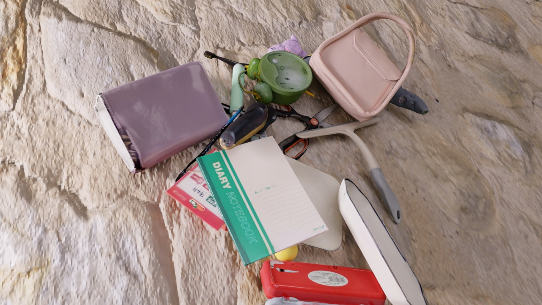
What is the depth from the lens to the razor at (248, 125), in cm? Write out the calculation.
Opposite edges: (223, 149), (269, 107)
Real size across the view ≈ 11.6 cm
Size in the image = √((269 − 223)² + (149 − 107)²) = 62 px
Focal length ≈ 390 px
Distance = focal length × real size ÷ size in the image = 390 × 11.6 ÷ 62 = 73.0 cm
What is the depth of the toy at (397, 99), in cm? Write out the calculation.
Opposite edges: (308, 55), (428, 112)
Real size across the view ≈ 31.4 cm
Size in the image = √((428 − 308)² + (112 − 55)²) = 133 px
Distance = focal length × real size ÷ size in the image = 390 × 31.4 ÷ 133 = 92.1 cm
